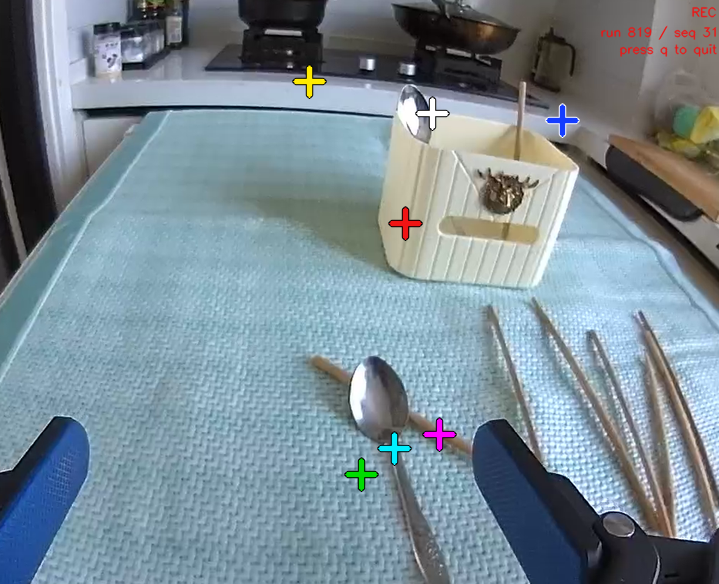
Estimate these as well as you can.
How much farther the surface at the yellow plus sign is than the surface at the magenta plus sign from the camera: 0.524 m.
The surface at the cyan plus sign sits 0.282 m from the camera.
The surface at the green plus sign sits 0.265 m from the camera.
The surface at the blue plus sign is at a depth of 0.909 m.
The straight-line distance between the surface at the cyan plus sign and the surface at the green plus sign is 0.028 m.
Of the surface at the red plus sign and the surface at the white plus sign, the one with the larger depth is the surface at the white plus sign.
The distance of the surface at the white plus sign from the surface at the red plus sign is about 0.146 m.
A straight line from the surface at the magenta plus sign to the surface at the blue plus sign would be 0.858 m long.
